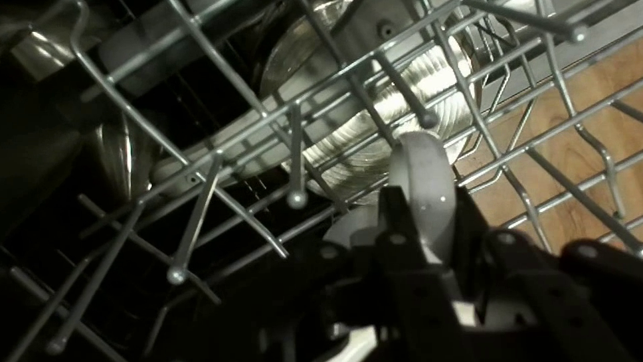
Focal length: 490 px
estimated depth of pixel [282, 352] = 10.3 cm
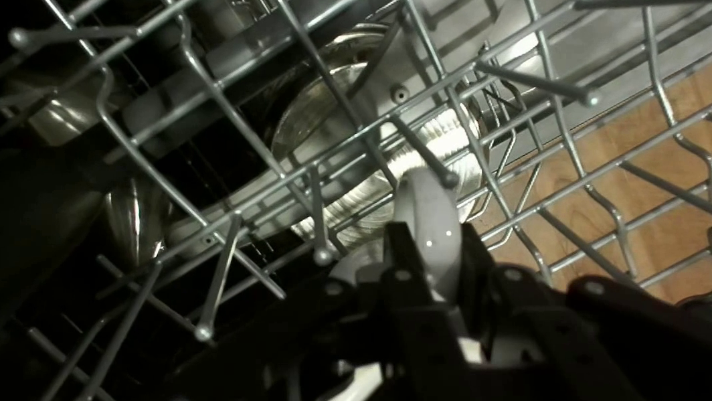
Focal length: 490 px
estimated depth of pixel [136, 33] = 20.4 cm
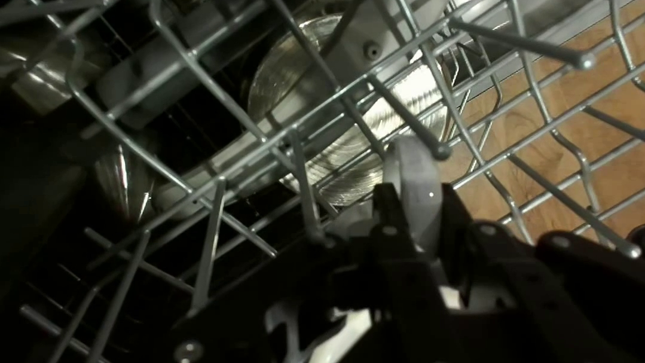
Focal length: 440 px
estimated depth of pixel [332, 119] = 20.8 cm
